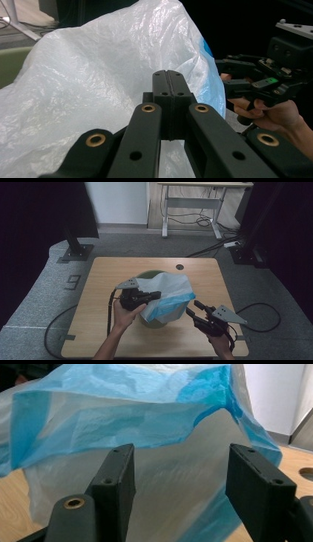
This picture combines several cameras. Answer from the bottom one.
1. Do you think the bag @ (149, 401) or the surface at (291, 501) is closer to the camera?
the surface at (291, 501)
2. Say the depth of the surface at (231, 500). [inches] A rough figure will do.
4 in
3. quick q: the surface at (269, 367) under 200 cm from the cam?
yes
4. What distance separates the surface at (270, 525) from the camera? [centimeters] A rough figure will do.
7 cm
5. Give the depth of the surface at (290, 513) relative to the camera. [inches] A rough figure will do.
3 in
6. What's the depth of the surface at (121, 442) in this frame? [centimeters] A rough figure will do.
14 cm
